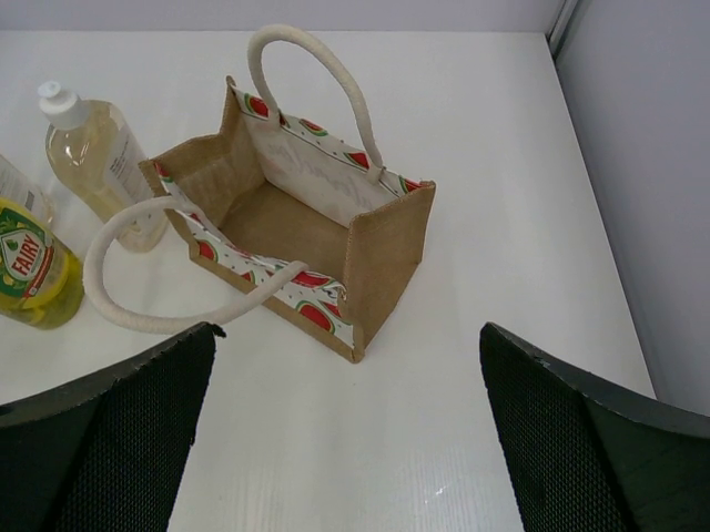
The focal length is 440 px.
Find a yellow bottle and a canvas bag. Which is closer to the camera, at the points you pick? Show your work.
Yellow bottle: pixel (40, 272), depth ≈ 40.7 cm
Canvas bag: pixel (270, 196), depth ≈ 51.6 cm
Compare the depths: 40.7 < 51.6
Answer: yellow bottle
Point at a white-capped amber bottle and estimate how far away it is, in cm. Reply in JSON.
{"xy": [94, 154], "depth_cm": 37.5}
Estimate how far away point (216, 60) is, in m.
0.64
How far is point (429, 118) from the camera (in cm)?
58.6
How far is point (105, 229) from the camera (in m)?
0.28
